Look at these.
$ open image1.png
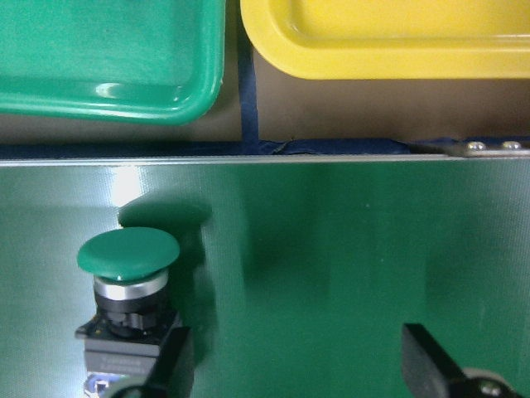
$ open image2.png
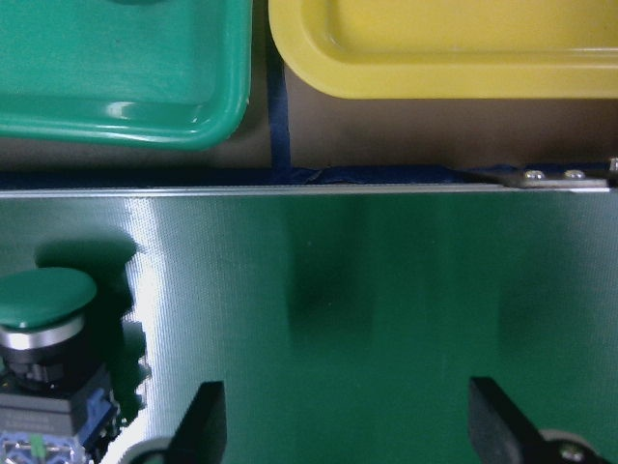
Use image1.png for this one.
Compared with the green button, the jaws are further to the right in the image.
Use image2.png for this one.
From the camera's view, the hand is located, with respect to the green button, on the right.
